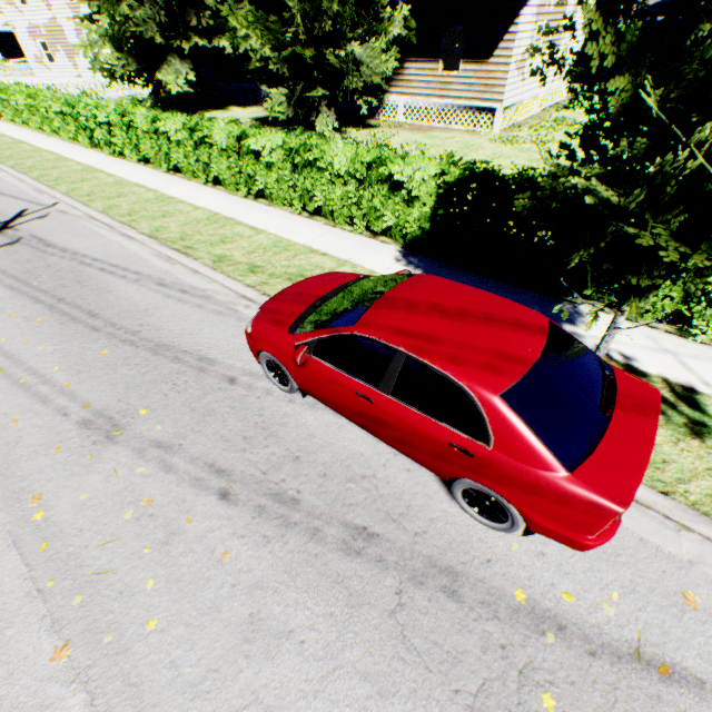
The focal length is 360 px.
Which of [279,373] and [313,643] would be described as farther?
[279,373]

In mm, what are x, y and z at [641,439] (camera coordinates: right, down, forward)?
(2439, 718, 3043)

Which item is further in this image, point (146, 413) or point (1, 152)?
point (1, 152)

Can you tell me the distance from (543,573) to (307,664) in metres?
2.26

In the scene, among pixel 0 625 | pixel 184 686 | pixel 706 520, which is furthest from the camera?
pixel 706 520

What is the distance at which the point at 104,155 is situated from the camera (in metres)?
14.8

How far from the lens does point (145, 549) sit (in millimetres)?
3607

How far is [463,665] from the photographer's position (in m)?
2.90

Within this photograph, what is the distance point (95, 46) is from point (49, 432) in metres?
22.8

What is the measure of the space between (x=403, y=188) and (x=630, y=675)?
24.7 feet

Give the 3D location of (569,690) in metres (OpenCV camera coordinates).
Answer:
(1.66, 2.60, 2.77)

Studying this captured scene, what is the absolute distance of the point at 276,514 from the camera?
3836 millimetres

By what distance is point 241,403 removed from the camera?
16.4 ft

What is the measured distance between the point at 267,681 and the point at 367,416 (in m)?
2.37

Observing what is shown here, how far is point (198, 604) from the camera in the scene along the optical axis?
3.26 meters

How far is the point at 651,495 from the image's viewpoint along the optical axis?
3.75m

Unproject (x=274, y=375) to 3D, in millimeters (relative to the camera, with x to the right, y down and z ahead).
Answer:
(-1162, 277, 5059)

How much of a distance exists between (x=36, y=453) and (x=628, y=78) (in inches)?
280

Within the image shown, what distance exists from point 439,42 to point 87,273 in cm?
1658

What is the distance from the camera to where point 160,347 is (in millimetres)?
5914

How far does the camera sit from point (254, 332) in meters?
4.79

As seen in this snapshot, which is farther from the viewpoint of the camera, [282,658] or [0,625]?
[0,625]

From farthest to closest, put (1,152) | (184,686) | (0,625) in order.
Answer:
(1,152) → (0,625) → (184,686)
